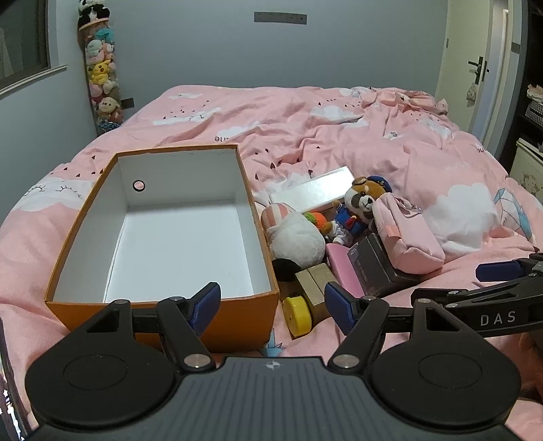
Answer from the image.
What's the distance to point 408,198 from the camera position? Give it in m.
about 0.378 m
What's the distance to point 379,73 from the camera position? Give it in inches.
about 64.5 in
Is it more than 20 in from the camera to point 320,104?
yes
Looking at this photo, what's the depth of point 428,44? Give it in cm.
about 138.9 cm
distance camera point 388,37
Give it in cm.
about 142.0 cm
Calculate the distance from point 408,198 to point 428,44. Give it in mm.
about 2088 mm
